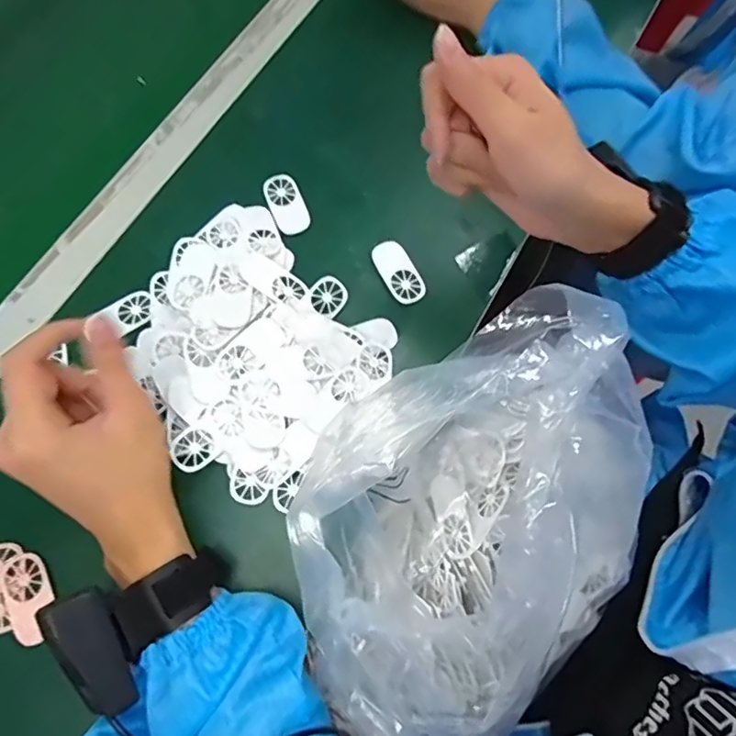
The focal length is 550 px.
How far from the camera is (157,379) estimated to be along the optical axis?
1.356 feet

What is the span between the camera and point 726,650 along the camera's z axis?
10.80 inches

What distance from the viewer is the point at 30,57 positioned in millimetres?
849

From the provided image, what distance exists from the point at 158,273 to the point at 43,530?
20.8 cm

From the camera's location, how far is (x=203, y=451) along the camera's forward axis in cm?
39.5

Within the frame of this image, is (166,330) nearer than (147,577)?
No

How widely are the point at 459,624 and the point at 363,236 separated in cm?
31.2

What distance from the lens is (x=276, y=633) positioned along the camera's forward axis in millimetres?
347

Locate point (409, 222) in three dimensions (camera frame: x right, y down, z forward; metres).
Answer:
(0.036, -0.126, 0.480)

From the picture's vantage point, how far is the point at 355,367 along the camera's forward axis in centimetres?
42.3

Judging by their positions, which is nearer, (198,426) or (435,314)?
(198,426)

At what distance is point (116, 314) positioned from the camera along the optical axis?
442 millimetres

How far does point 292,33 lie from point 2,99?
0.595m

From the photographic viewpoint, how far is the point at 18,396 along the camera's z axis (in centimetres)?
29.3

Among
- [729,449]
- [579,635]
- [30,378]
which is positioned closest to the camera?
[30,378]

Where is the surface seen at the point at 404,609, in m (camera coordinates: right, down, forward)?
(0.025, 0.166, 0.379)

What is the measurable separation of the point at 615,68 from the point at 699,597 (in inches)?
16.36

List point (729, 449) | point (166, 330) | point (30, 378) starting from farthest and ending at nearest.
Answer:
point (729, 449) > point (166, 330) > point (30, 378)

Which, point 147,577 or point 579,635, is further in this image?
point 579,635

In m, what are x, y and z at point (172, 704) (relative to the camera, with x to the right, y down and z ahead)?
(-0.108, 0.186, 0.305)

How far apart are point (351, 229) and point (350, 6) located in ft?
0.792

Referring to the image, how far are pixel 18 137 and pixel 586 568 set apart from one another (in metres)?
0.994

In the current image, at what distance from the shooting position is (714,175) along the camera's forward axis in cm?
37.6
